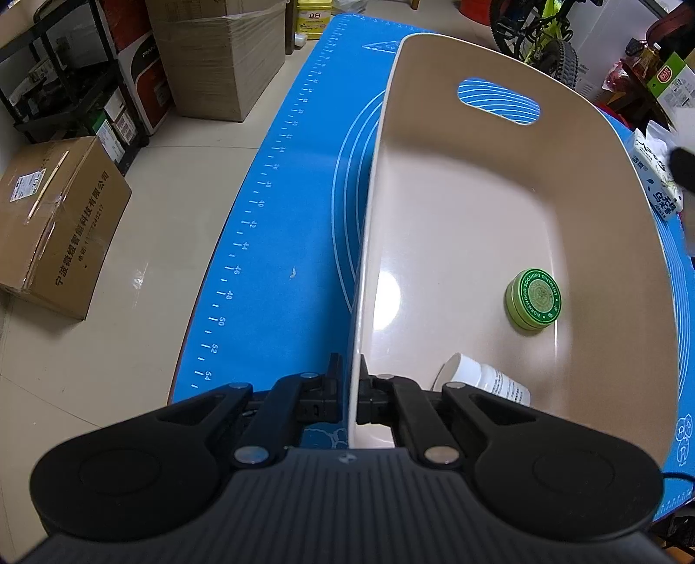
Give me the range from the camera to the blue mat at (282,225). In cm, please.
25.3
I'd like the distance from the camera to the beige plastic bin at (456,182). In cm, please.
28.5
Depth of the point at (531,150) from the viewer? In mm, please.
265
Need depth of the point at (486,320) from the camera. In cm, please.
23.9
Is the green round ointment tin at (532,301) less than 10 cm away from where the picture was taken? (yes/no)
no
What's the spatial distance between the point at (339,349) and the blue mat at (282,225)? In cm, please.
10.7
